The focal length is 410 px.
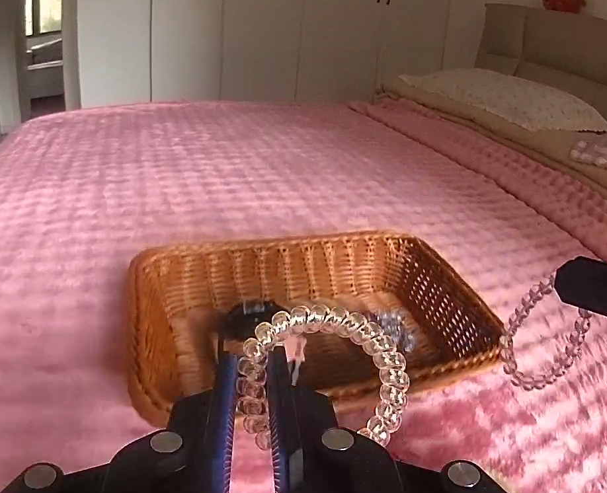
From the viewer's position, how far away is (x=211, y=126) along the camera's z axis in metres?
0.966

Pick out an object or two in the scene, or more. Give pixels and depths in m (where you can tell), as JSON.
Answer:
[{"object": "wicker basket", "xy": [453, 288], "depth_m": 0.360}, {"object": "clear spiral hair tie", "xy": [340, 321]}]

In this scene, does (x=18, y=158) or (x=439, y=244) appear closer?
(x=439, y=244)

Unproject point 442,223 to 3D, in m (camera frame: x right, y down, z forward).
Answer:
(0.219, -0.038, 0.618)

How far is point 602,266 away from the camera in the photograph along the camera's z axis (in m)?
0.140

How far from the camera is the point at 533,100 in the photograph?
41.61 inches

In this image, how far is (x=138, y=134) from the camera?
0.868 metres

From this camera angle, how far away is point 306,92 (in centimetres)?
211.3

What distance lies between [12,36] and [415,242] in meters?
3.894

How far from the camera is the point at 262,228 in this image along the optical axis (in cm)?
52.2

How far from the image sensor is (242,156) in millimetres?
775

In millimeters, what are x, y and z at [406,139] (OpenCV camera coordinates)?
(298, -303, 1105)

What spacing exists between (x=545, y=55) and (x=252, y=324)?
1777 millimetres

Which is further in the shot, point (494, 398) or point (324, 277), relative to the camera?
point (324, 277)

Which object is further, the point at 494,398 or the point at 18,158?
the point at 18,158

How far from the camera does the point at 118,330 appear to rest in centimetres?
32.5

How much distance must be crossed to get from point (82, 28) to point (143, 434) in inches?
76.82

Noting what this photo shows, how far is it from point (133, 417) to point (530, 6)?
7.406 feet
